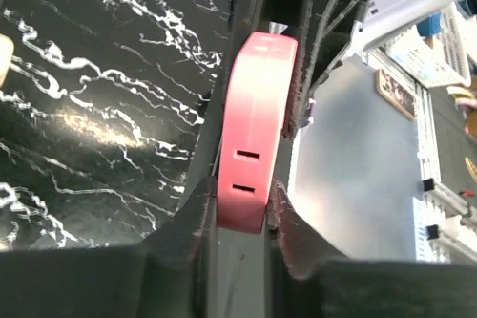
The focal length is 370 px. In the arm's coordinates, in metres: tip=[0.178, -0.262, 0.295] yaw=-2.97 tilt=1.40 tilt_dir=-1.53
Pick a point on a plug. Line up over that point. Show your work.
Plug: pixel (256, 137)
Where the gripper would land: (68, 272)
Gap right in the image ~ -0.024 m (as if seen from straight overhead; perspective puts the point's pixel right of the landing spot)
Gap up in the image ~ -0.002 m
Image right, in the arm's axes = (cos(yaw), sin(yaw)) = (cos(-2.97), sin(-2.97)) = (-0.985, -0.171)
Image up, in the arm's axes = (-sin(yaw), cos(yaw)) = (0.171, -0.985)
Move = gap right * image right + gap up * image up = -0.024 * (-0.985, -0.171) + (-0.002) * (0.171, -0.985) = (0.023, 0.006) m
Target = tip + move = (0.178, -0.262) + (0.023, 0.006) = (0.201, -0.256) m
Length of the move = sqrt(0.023**2 + 0.006**2) = 0.024 m
Lined up already (within 0.02 m)? 0.024 >= 0.02, so no
